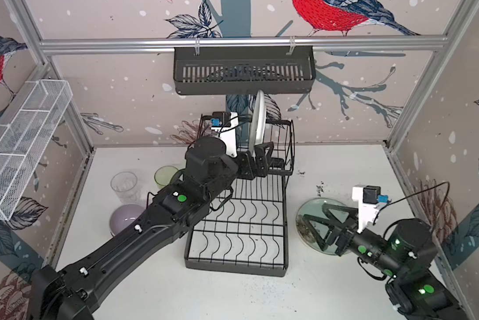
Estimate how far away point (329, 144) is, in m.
1.277
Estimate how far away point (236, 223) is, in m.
0.991
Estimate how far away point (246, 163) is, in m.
0.639
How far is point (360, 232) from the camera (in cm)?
63.6
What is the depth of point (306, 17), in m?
0.924
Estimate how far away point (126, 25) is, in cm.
92.4
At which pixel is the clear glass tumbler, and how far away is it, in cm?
(125, 185), 107.9 cm
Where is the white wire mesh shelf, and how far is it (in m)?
(1, 180), 0.730 m
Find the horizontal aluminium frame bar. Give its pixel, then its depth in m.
(175, 42), 0.963 m
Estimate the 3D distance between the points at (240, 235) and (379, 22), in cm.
74.5
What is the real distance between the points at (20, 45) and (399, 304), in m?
1.107
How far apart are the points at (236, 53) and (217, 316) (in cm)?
74.2
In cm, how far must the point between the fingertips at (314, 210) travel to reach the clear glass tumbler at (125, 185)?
65.0
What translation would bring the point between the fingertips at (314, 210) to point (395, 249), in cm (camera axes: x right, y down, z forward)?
9.9, 5.0, -15.0
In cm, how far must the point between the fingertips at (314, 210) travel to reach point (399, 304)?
23.6
